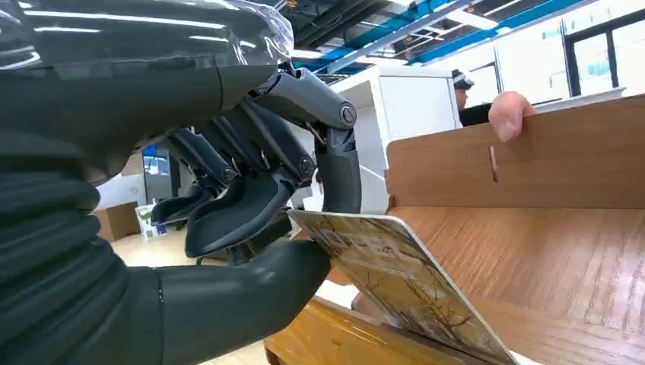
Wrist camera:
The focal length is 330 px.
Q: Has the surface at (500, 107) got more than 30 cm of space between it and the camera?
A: No
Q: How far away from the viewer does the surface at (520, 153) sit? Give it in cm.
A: 20.9 cm
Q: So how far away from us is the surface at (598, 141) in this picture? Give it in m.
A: 0.176 m
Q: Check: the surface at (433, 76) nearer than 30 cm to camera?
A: No
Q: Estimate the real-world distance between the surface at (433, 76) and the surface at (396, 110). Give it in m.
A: 0.105 m
